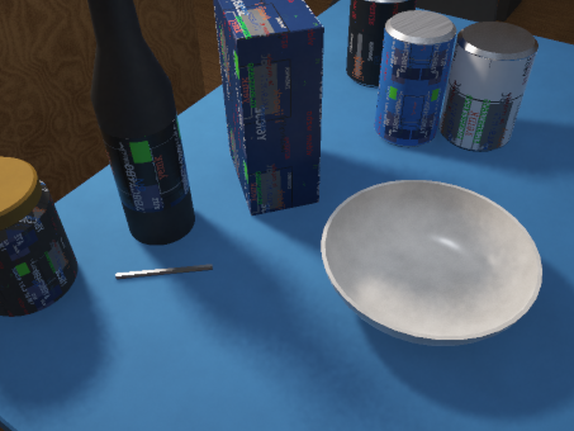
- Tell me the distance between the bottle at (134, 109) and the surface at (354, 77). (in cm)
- 34.9cm
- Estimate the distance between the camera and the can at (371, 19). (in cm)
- 61.9cm
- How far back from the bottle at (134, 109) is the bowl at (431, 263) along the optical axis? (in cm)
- 7.0cm
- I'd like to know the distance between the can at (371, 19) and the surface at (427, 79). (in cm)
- 12.8cm
